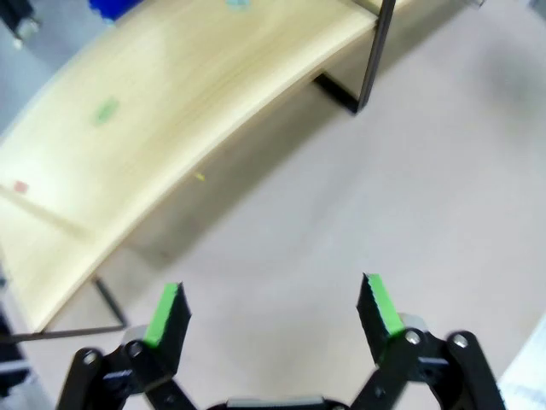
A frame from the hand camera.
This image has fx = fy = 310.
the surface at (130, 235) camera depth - 20.9cm
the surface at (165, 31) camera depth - 23.9cm
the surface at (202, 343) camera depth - 33.2cm
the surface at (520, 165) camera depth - 34.4cm
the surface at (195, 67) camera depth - 22.4cm
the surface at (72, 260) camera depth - 20.0cm
